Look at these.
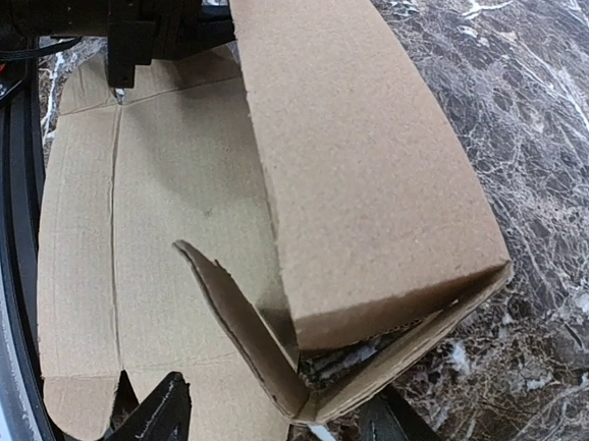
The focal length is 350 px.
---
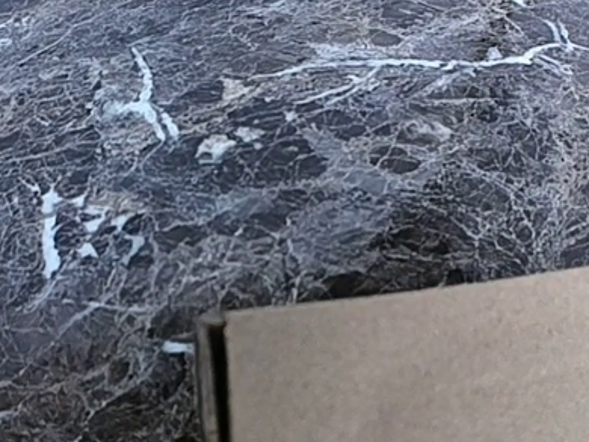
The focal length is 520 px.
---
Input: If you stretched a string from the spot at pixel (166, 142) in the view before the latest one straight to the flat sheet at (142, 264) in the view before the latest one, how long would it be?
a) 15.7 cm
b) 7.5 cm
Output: b
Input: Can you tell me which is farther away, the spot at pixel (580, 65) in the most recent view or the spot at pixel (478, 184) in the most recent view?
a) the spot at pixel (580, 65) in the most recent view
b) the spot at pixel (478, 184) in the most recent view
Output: a
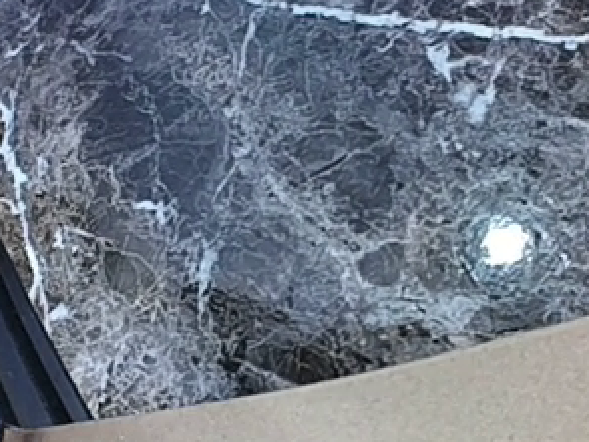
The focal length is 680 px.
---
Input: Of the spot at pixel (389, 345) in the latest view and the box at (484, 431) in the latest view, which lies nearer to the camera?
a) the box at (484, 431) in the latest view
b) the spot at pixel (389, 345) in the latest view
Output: a
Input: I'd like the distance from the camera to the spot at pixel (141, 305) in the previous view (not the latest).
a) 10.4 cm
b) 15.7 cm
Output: b
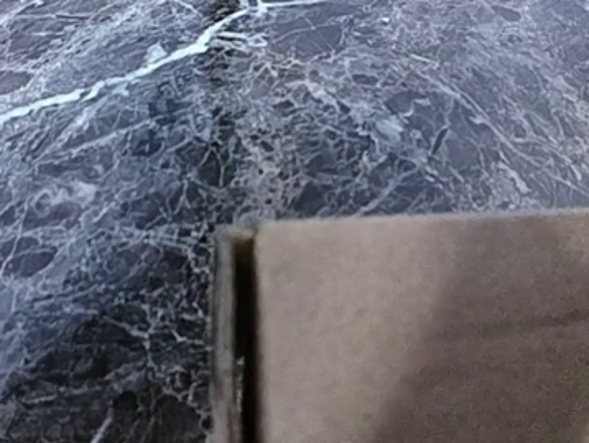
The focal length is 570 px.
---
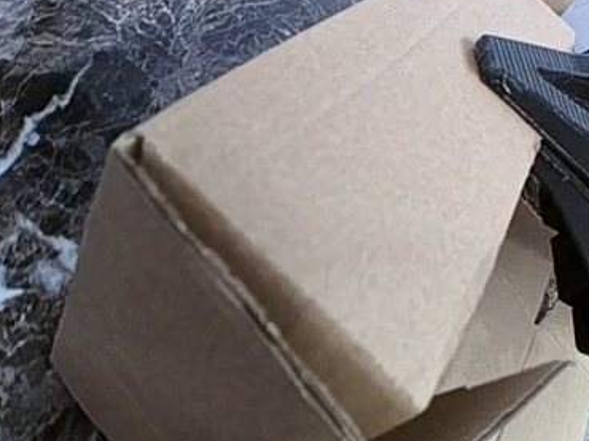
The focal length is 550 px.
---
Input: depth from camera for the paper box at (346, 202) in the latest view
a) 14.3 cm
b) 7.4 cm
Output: b
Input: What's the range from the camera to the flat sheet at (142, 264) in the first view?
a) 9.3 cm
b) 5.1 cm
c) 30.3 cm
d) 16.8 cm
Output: d
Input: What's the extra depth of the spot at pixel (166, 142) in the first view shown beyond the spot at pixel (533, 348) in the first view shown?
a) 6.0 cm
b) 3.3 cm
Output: a
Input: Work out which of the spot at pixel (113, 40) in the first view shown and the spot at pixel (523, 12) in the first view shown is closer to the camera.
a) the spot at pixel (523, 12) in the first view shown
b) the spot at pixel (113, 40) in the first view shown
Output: b
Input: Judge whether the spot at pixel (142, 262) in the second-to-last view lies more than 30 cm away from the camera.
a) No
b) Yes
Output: a
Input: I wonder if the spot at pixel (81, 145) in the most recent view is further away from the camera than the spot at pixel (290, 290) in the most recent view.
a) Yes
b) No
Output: a
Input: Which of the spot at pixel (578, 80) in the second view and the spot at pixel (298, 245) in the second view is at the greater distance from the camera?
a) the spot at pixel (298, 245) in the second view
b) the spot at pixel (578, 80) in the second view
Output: b
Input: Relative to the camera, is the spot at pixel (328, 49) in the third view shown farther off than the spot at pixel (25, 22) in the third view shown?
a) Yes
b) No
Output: b
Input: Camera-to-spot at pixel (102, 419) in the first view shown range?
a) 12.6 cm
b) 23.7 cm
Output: a
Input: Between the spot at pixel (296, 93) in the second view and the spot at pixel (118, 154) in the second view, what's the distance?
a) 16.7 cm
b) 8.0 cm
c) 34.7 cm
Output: b
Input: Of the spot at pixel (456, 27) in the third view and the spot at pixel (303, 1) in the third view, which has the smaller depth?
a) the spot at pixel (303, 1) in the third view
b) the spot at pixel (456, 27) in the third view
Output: b
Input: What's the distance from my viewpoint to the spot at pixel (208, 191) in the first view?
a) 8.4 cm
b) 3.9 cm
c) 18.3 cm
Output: c
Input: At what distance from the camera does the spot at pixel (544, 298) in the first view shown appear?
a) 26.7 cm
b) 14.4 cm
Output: b
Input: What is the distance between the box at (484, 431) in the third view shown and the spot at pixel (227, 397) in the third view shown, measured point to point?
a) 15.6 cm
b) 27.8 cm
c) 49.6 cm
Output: a
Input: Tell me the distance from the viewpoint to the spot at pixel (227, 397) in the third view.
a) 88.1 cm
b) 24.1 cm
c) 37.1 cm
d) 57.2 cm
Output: b
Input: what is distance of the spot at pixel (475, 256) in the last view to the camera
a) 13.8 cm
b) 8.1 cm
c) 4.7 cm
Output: b
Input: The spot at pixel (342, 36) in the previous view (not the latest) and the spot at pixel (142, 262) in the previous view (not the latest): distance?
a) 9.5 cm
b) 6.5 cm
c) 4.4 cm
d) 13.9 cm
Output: d
